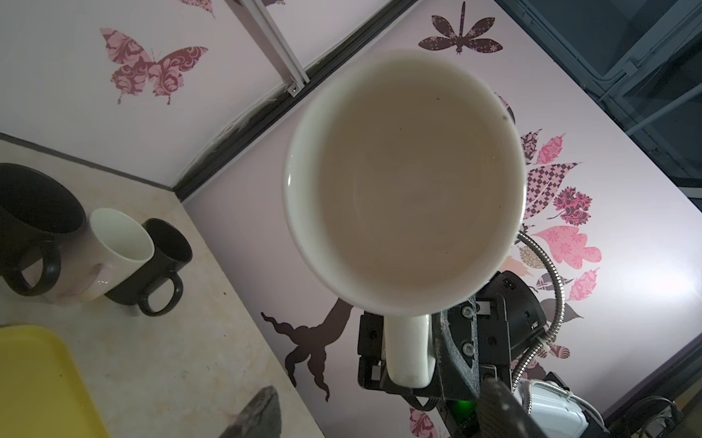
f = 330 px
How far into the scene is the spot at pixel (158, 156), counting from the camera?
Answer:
around 80.8 centimeters
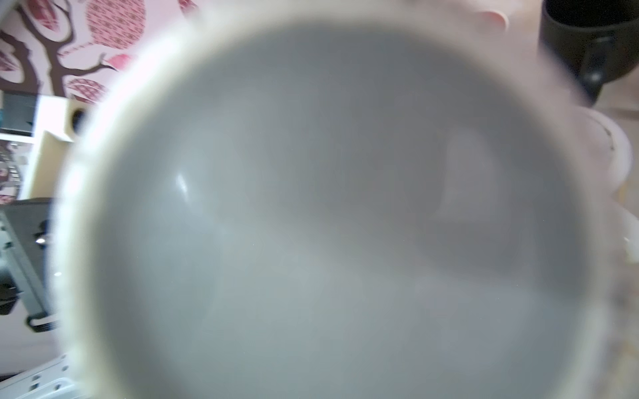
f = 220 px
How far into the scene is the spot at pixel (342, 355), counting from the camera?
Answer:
around 8.6 centimeters
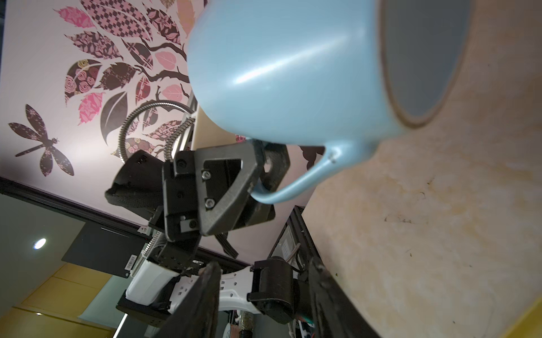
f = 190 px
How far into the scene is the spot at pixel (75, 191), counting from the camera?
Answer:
around 61.9 centimeters
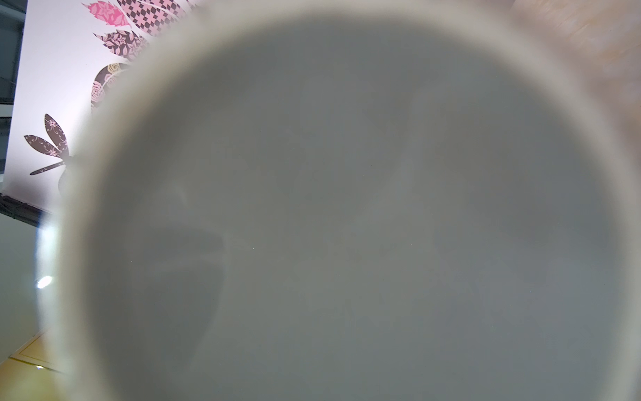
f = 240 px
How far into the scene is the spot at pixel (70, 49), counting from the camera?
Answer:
around 50.5 centimeters
